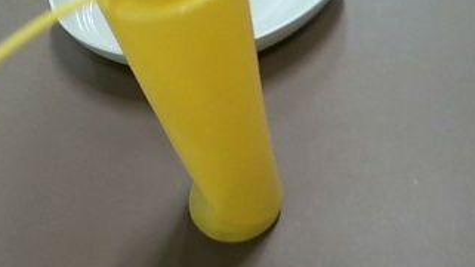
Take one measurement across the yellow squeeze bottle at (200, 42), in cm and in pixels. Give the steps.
Physical size: about 4.1 cm
Opposite edges: (125, 55), (252, 34)
Size in pixels = sqrt((252 - 125)^2 + (55 - 34)^2) = 129 px
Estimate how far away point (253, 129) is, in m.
0.211
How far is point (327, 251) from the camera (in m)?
0.259
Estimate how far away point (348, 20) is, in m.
0.344
